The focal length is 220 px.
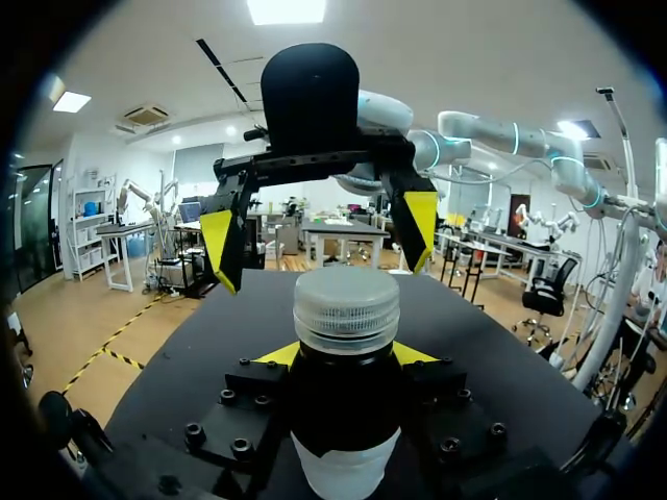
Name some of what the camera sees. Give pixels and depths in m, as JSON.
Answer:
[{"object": "white cap", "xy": [347, 305], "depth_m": 0.072}]

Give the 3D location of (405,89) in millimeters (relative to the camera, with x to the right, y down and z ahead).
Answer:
(785, -2043, 2034)

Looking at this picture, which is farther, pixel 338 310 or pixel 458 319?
pixel 458 319

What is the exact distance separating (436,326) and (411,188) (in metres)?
0.39

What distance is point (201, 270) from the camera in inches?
90.10

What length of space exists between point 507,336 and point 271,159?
0.52 meters

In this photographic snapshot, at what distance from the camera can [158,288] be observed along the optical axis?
203.2cm

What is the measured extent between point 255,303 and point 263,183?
0.37 metres

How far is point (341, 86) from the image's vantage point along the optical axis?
11.5cm

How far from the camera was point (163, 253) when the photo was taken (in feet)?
7.10

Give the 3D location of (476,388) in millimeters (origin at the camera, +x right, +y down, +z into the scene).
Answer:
(195, 189, 232)

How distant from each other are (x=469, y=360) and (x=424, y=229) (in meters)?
0.32

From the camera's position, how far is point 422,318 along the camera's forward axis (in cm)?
45.0

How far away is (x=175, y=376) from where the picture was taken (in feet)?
0.67

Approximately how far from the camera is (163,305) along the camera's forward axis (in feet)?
5.63

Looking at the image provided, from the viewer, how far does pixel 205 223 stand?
3.85 inches

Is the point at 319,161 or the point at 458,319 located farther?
the point at 458,319

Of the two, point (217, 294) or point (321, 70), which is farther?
point (217, 294)
